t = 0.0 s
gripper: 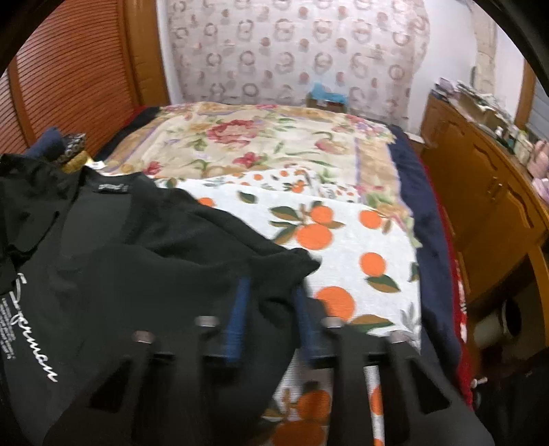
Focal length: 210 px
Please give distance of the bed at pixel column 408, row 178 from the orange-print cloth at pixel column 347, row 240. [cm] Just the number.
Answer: 70.2
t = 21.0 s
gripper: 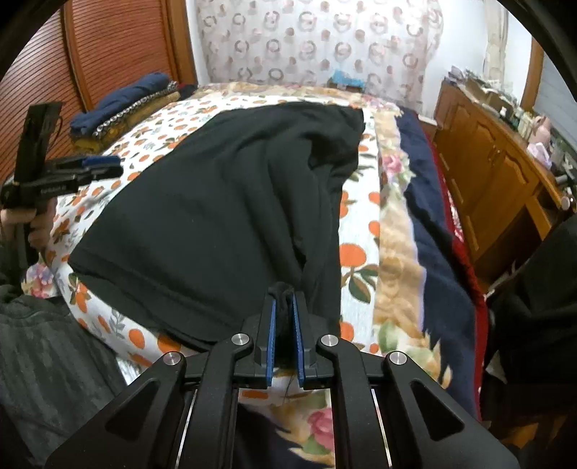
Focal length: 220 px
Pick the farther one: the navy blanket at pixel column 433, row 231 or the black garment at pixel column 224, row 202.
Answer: navy blanket
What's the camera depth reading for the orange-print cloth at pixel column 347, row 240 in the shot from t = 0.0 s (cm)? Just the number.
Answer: 14.8
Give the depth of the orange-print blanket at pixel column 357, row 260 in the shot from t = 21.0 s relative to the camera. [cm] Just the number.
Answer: 17.4
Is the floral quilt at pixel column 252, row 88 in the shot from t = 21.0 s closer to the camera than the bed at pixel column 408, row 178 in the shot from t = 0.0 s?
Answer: No
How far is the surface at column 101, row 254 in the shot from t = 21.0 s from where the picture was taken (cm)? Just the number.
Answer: 14.8
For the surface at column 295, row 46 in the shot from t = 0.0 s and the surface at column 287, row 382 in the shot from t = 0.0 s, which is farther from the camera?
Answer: surface at column 295, row 46 in the shot from t = 0.0 s
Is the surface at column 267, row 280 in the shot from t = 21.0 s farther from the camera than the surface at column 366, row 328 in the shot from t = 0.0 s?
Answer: Yes
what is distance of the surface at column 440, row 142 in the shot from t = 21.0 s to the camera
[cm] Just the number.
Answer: 146.3
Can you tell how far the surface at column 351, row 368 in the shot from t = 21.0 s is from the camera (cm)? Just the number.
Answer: 6.0
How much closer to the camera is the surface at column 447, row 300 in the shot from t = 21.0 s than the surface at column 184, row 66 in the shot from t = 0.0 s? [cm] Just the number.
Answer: 112.4
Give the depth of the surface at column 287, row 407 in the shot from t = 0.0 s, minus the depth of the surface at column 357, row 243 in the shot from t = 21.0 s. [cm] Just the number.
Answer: -10.3
